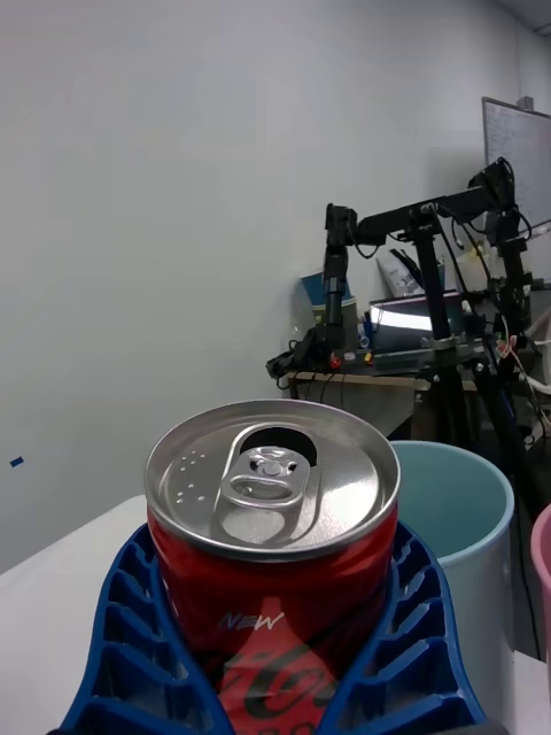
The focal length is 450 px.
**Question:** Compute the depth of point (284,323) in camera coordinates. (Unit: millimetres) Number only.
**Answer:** 1932

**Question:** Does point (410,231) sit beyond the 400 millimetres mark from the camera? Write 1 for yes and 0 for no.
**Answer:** 1

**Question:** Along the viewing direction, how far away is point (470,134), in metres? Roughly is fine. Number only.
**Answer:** 3.25

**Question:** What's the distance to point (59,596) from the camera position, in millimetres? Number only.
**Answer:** 629

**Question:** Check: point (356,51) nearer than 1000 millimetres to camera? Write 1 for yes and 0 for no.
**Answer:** 0

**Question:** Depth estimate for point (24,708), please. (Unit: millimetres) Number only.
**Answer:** 470

